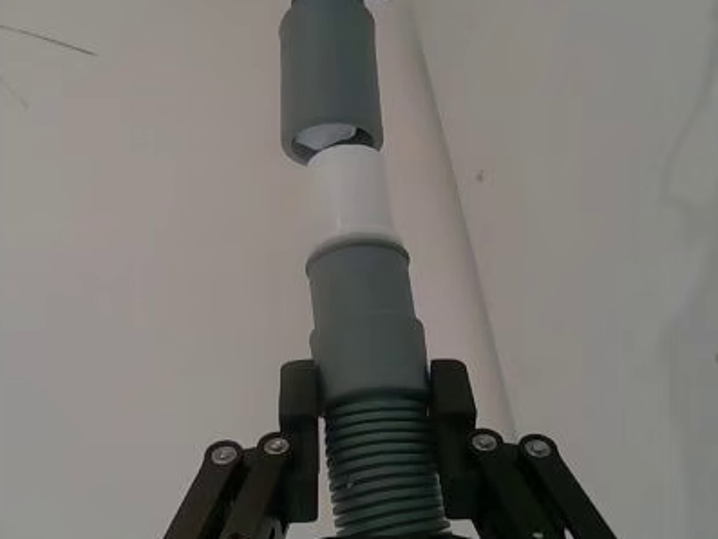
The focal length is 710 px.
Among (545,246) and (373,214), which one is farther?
(545,246)

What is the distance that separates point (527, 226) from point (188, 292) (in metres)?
0.234

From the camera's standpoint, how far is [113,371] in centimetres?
45.4

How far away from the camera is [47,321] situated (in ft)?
1.478

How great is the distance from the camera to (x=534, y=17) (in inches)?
20.32

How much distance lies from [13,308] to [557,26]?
401 millimetres

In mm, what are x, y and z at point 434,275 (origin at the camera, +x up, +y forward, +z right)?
(-6, 564, 60)

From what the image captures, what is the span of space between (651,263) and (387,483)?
0.852 ft

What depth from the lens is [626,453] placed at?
0.339 m

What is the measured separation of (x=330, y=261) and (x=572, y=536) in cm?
8.1

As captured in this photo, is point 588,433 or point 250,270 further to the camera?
point 250,270

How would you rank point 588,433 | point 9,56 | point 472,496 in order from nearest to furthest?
point 472,496 → point 588,433 → point 9,56

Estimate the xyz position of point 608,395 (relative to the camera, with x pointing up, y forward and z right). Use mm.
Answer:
(-64, 361, 127)

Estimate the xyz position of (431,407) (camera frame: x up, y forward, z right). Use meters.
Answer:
(-0.030, 0.154, 0.016)

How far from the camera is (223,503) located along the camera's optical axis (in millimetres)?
137

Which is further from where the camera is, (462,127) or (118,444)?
(462,127)

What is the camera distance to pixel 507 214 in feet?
1.616

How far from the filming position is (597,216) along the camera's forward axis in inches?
16.06

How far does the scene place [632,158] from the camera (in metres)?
0.394

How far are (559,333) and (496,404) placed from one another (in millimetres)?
67

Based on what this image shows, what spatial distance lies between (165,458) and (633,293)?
29.1 centimetres

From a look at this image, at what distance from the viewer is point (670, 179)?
36.3 centimetres

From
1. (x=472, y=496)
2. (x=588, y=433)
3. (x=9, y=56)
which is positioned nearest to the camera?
(x=472, y=496)
